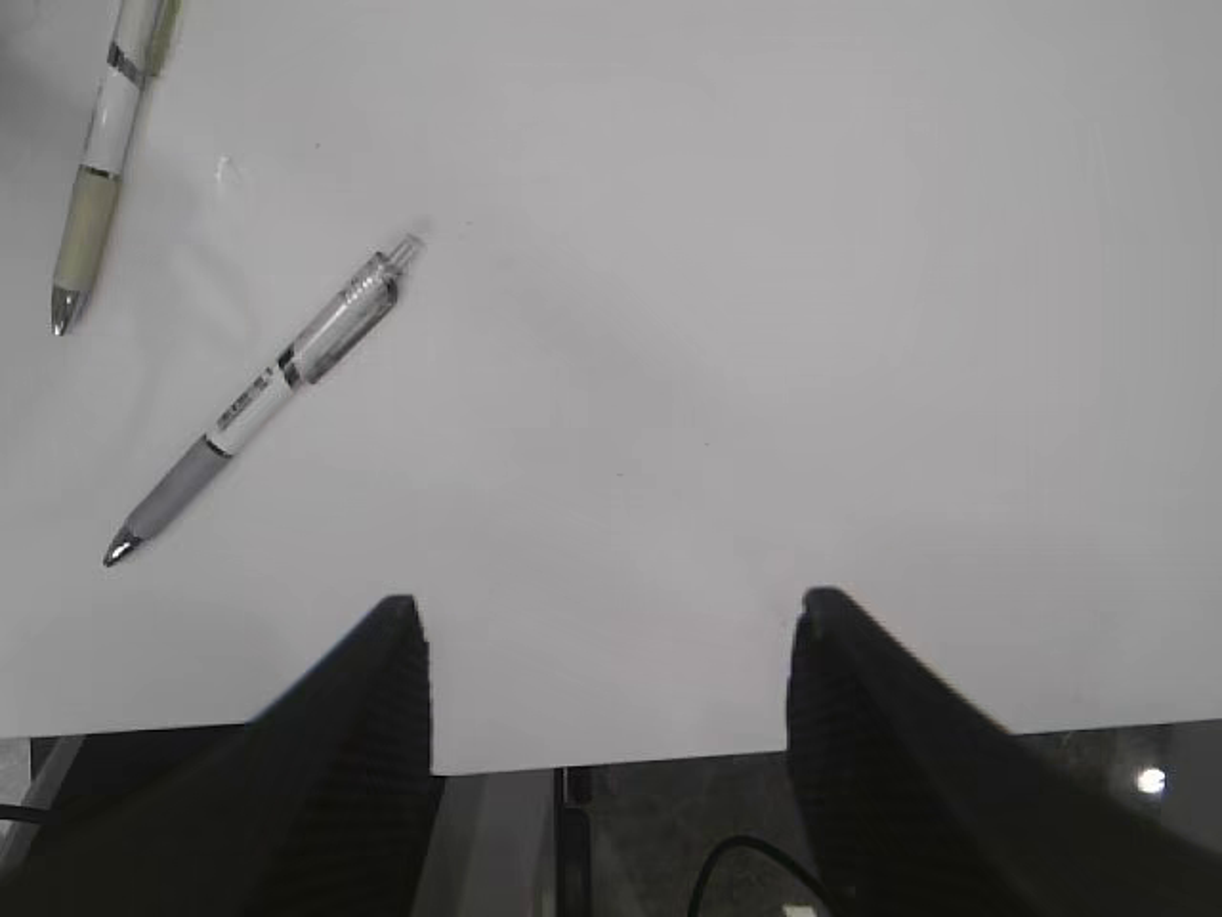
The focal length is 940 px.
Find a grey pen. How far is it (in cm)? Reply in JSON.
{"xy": [363, 304], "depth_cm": 31.2}
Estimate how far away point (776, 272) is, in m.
0.327
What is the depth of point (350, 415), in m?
0.323
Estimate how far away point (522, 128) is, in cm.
31.8
